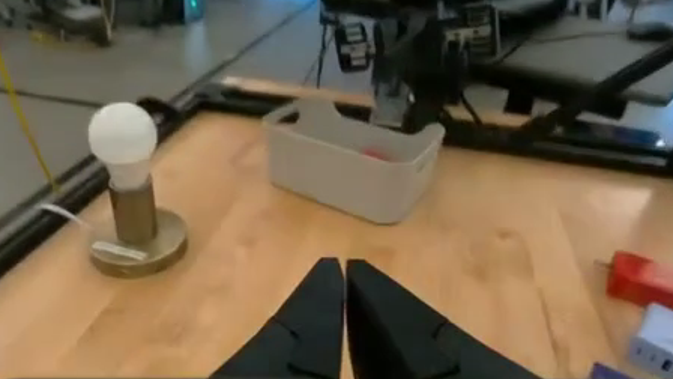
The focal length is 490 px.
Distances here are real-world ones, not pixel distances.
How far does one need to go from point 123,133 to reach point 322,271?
0.359 metres

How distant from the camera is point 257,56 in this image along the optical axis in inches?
151.86

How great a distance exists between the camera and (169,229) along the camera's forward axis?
0.488 metres

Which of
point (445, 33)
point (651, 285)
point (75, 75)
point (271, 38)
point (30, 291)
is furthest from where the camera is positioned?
point (271, 38)

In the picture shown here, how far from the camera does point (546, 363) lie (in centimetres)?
41.0

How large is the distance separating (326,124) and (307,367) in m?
0.623

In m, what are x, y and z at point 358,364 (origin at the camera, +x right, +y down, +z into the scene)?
(0.004, 0.033, 0.091)

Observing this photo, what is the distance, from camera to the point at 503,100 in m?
0.982

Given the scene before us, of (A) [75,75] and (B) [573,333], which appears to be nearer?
(B) [573,333]

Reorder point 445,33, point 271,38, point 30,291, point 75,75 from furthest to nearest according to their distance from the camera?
point 271,38, point 75,75, point 445,33, point 30,291

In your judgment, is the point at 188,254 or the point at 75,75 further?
the point at 75,75

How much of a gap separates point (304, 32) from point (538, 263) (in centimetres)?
441.7

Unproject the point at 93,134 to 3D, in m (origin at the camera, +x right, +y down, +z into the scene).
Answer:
(-0.208, -0.047, 0.400)

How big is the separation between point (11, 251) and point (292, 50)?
381.1 centimetres

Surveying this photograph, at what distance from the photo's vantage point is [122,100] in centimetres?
300.8

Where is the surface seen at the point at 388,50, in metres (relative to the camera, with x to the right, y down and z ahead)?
(0.053, -0.144, 0.511)

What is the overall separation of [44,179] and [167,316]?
206.9cm

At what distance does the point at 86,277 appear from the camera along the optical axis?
0.438m

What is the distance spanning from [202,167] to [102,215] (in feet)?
0.506

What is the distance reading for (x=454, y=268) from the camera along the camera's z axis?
50.8 centimetres

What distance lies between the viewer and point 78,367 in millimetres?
354

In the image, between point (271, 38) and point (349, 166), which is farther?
point (271, 38)

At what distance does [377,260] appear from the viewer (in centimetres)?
50.5
